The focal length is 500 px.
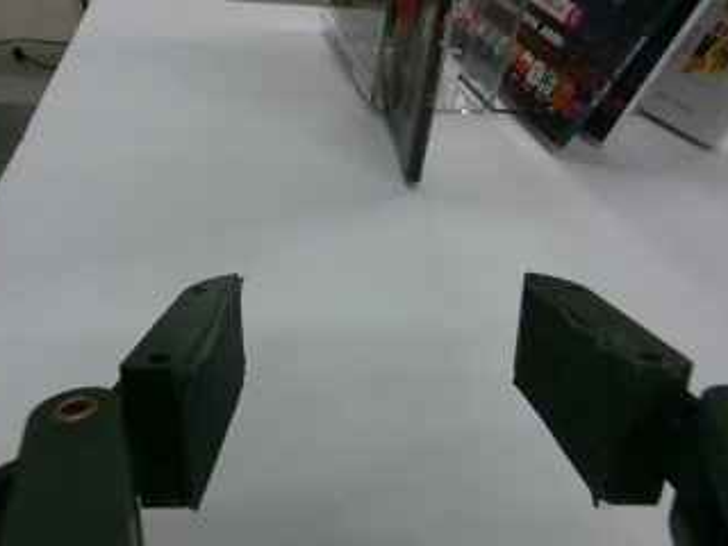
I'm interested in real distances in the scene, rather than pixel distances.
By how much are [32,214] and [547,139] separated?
278mm

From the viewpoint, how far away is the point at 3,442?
12.7 centimetres

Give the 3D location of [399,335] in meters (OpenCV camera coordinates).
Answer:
(0.012, 0.022, 0.178)

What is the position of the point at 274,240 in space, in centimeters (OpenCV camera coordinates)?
(-3.7, -1.4, 20.3)

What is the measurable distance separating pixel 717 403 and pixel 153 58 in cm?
34.0

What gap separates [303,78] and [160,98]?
95 mm

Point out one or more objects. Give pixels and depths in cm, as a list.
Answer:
- rack (362, 46): 30.7 cm
- magazine (419, 80): 22.3 cm

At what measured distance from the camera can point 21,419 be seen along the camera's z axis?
0.437ft

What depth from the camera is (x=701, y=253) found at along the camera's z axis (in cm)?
24.6

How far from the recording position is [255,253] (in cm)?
19.6

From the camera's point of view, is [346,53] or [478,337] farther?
[346,53]

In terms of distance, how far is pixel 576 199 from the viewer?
26.4 cm

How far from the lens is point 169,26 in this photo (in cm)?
35.4

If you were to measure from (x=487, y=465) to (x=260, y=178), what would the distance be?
158mm

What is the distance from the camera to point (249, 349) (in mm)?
164

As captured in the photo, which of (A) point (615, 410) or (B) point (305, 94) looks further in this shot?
(B) point (305, 94)

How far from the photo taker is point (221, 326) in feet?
0.270

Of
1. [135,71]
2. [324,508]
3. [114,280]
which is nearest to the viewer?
[324,508]
